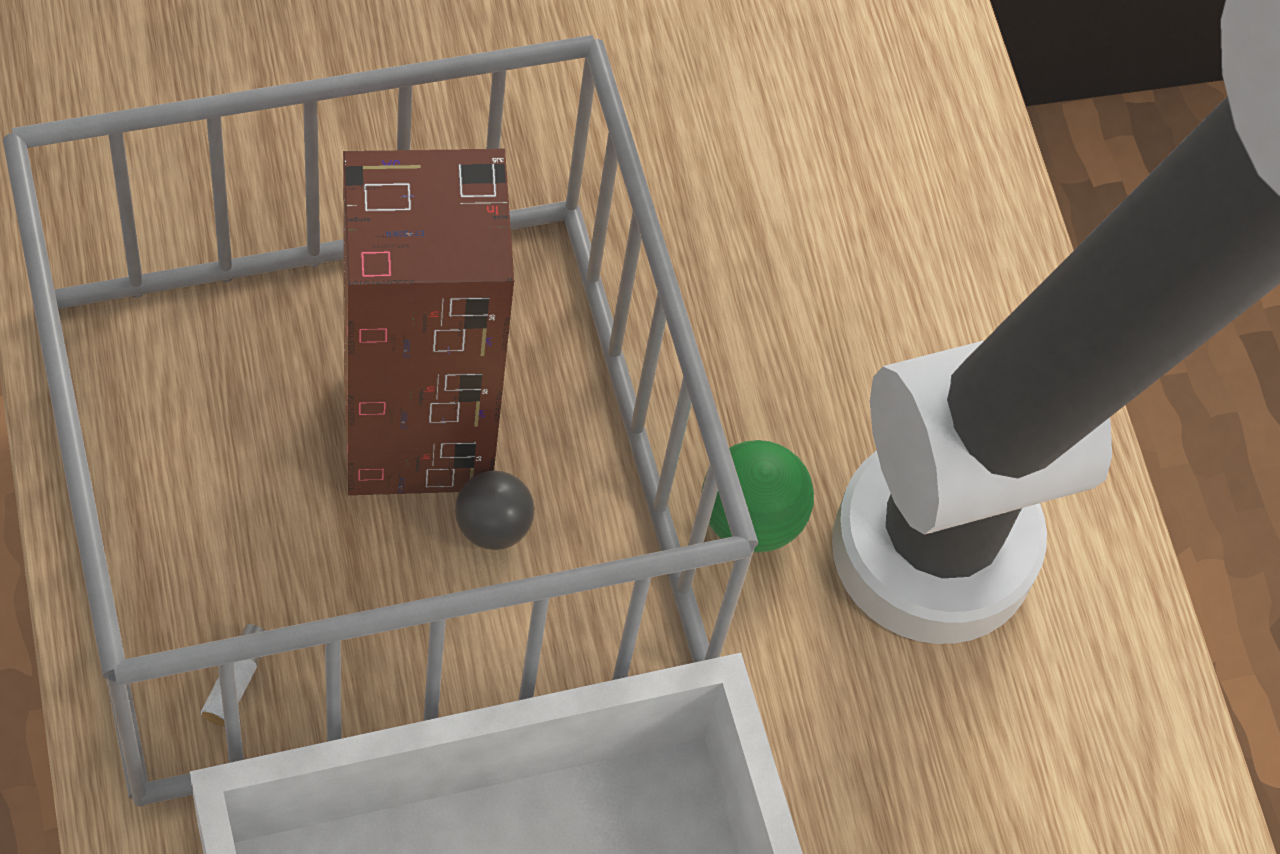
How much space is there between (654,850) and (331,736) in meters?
0.164

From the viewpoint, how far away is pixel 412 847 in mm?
1271

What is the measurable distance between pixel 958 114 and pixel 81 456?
56.8cm

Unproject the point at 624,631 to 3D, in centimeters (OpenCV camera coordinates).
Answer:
(-0.7, 9.5, 124.1)

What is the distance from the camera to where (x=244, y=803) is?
48.07 inches

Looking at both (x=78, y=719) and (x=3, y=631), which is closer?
(x=78, y=719)

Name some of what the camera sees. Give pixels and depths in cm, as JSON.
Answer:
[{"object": "ball", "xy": [769, 493], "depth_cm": 131.9}]

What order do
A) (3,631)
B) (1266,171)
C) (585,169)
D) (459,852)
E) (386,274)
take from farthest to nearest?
(3,631) → (585,169) → (459,852) → (386,274) → (1266,171)

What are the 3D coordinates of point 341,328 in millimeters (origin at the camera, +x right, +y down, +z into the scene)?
(-156, -52, 1401)

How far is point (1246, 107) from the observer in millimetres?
841

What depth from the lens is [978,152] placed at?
58.71 inches

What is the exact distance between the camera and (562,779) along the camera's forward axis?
1294 millimetres

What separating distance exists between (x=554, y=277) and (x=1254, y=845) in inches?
18.25

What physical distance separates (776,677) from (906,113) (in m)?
0.353

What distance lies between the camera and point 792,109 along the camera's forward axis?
1.493 meters

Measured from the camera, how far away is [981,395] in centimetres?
116.3

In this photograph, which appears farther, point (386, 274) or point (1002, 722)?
point (1002, 722)

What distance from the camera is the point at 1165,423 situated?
2.444 metres
